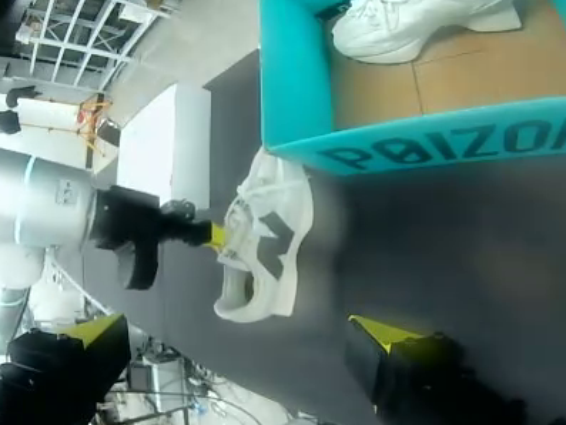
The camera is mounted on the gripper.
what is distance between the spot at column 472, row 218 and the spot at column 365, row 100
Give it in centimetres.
22.0

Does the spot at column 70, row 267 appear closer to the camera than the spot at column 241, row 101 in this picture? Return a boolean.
false

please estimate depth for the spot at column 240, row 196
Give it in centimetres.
44.1

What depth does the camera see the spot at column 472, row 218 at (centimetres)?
31.0

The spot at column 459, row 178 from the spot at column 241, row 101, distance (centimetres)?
45.0

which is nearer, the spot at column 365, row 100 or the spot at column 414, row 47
spot at column 414, row 47

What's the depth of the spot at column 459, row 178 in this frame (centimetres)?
32.2

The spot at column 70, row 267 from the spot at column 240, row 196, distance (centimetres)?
227.4

